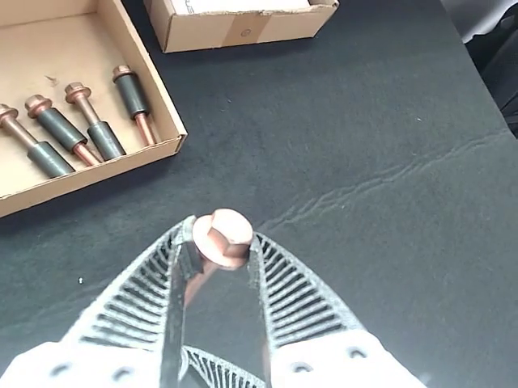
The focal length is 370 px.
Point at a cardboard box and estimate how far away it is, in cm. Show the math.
Position in the image: (58, 44)
Opposite edges: (16, 108), (174, 108)
Span in the image = 174 - 16 = 158 px
True span ≈ 10.8 cm
Depth = focal length * true span / span in the image = 370 * 10.8 / 158 = 25.3 cm
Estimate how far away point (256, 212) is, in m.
0.317
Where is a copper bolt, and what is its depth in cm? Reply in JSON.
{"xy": [29, 141], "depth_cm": 24.8}
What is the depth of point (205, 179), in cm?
30.6
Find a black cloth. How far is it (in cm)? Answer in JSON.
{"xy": [360, 141], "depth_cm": 38.5}
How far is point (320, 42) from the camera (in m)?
0.403
